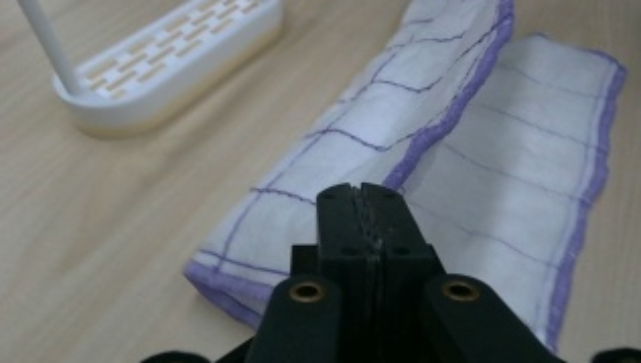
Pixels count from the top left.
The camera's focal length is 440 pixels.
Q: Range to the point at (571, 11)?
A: 13.6 inches
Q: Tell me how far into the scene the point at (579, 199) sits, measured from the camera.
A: 9.0 inches
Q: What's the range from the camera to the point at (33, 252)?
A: 8.1 inches
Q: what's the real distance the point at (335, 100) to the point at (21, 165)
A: 7.1 inches
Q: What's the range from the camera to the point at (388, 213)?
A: 3.8 inches
